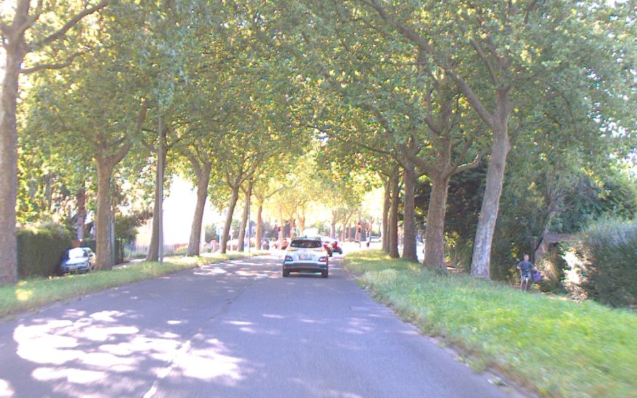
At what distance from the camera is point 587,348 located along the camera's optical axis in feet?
40.4

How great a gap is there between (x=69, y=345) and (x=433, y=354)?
4997mm

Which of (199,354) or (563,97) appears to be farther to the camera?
(563,97)

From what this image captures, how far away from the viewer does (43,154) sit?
41.7 meters

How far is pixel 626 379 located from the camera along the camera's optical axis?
1030cm

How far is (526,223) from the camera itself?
53.5m

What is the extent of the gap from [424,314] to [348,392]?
30.6ft

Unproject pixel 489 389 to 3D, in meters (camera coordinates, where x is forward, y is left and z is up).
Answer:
(10.86, -1.75, -1.85)

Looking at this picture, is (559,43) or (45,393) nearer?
(45,393)

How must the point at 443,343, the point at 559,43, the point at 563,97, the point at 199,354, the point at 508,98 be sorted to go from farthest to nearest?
1. the point at 563,97
2. the point at 508,98
3. the point at 559,43
4. the point at 443,343
5. the point at 199,354

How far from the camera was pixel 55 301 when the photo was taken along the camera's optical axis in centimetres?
2344

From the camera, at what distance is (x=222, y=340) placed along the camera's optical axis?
15.5 meters

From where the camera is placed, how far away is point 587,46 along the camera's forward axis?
1191 inches

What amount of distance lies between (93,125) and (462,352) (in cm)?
2688

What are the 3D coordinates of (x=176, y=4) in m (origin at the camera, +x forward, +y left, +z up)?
(25.63, 3.42, 4.47)

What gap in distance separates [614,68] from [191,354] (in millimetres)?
21813

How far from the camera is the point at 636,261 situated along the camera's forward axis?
32307 mm

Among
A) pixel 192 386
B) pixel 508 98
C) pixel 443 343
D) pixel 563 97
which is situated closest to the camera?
pixel 192 386

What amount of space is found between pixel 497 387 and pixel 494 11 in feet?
89.7

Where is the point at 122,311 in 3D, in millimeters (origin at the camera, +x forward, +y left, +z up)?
(21303, 3965, -2160)

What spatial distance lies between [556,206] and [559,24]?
18843mm

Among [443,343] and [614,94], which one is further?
[614,94]

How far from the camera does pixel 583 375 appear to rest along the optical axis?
10.7m
